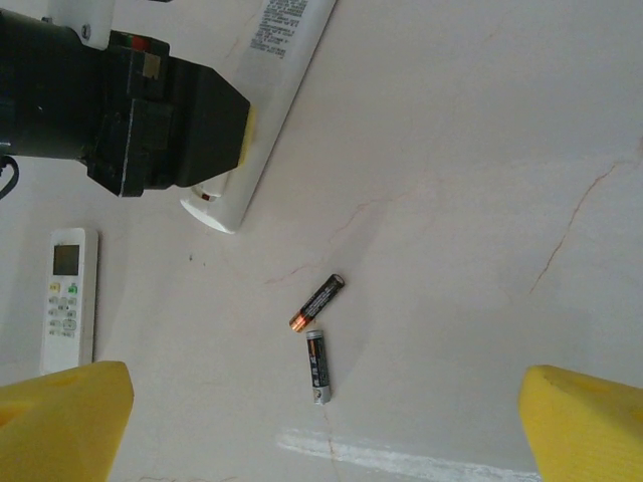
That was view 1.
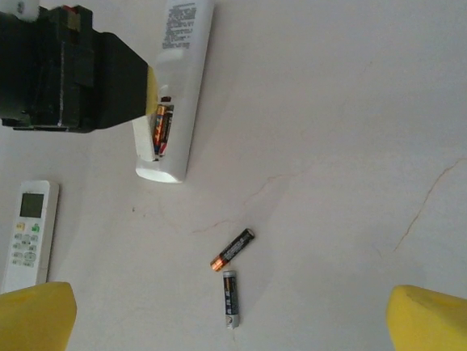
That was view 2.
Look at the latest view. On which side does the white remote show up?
left

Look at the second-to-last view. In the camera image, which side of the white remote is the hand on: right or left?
right

